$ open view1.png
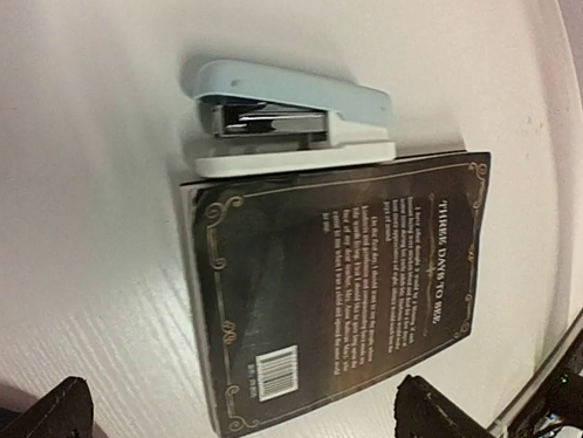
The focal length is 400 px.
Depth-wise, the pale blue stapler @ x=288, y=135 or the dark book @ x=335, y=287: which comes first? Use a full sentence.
When the pale blue stapler @ x=288, y=135 and the dark book @ x=335, y=287 are compared by distance to the camera, the closer is the pale blue stapler.
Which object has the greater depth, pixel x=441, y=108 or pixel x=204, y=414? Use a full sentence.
As for pixel x=441, y=108 and pixel x=204, y=414, the farther away is pixel x=441, y=108.
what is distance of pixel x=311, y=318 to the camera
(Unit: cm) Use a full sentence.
From where the picture was taken, pixel x=311, y=318 is about 20.9 centimeters away.
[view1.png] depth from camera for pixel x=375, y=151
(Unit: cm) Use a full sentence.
From where the picture was taken, pixel x=375, y=151 is about 19.8 centimeters away.
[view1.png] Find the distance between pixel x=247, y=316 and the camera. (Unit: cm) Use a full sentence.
The photo places pixel x=247, y=316 at a depth of 19.0 centimeters.
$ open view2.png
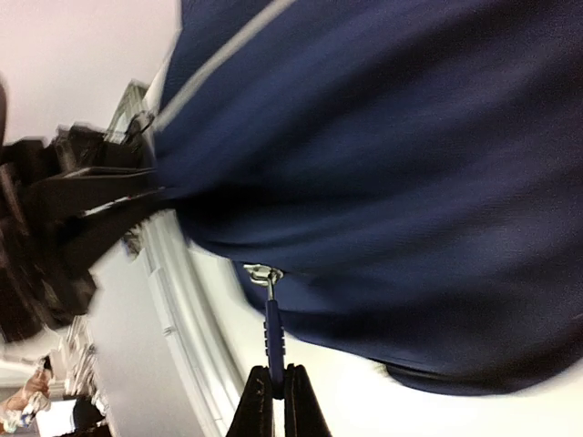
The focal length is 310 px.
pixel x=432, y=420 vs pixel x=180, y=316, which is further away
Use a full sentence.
From the camera's viewpoint, the farther of pixel x=432, y=420 and pixel x=180, y=316 is pixel x=180, y=316.
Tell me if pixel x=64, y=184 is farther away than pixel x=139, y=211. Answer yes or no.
No
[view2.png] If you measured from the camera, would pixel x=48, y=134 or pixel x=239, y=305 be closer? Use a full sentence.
Of pixel x=239, y=305 and pixel x=48, y=134, the one nearer the lens is pixel x=239, y=305.
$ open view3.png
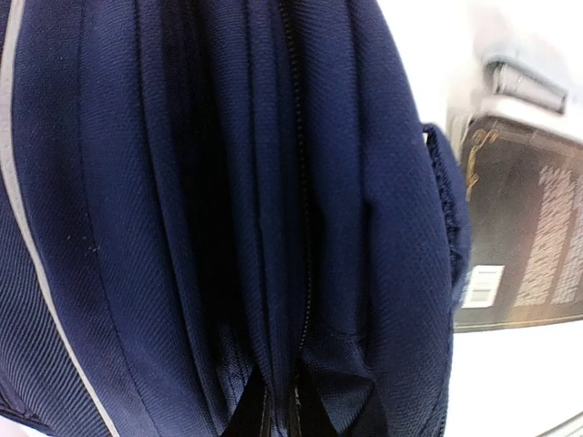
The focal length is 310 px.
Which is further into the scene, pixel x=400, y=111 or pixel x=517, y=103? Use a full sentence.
In terms of distance to the camera, between pixel x=400, y=111 and pixel x=517, y=103 the larger belongs to pixel x=517, y=103.
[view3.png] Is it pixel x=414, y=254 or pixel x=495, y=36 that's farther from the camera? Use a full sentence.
For pixel x=414, y=254 versus pixel x=495, y=36, the deeper object is pixel x=495, y=36.
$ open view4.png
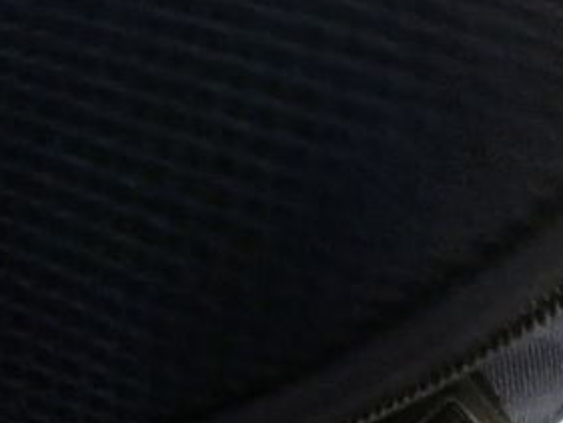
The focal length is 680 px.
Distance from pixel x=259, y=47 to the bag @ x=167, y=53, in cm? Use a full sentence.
Measured point to point, the bag @ x=167, y=53 and pixel x=259, y=47 are 1.0 centimeters apart.
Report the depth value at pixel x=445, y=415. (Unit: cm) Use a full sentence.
The depth of pixel x=445, y=415 is 10.1 centimeters.
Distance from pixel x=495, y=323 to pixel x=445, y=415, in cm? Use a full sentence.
Between pixel x=445, y=415 and pixel x=495, y=323, the distance is 2.7 centimeters.
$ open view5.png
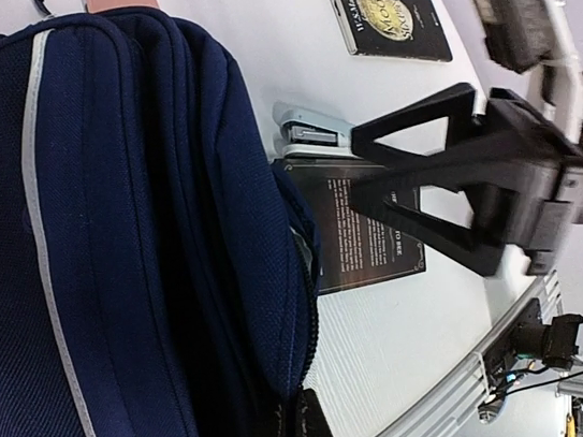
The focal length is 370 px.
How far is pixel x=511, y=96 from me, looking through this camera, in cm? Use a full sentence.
From the viewpoint of this photo, pixel x=511, y=96 is 17.2 centimeters away.
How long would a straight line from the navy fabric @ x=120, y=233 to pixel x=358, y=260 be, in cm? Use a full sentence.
The navy fabric @ x=120, y=233 and pixel x=358, y=260 are 31.9 centimeters apart.
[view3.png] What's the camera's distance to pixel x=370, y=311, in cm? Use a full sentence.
Looking through the camera, pixel x=370, y=311 is about 7.1 centimeters away.
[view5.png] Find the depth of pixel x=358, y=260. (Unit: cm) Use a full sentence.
The camera sees pixel x=358, y=260 at a depth of 40.5 centimeters.
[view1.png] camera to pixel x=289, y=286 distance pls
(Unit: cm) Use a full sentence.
Pixel x=289, y=286 lies at roughly 19.8 centimeters from the camera.
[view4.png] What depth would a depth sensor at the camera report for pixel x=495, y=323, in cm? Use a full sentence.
The z-distance from the camera to pixel x=495, y=323 is 8.1 centimeters.
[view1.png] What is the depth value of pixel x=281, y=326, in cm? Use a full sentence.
The distance from the camera to pixel x=281, y=326 is 20.1 centimeters.
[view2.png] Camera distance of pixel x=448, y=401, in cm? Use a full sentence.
The camera is separated from pixel x=448, y=401 by 15.7 centimeters.
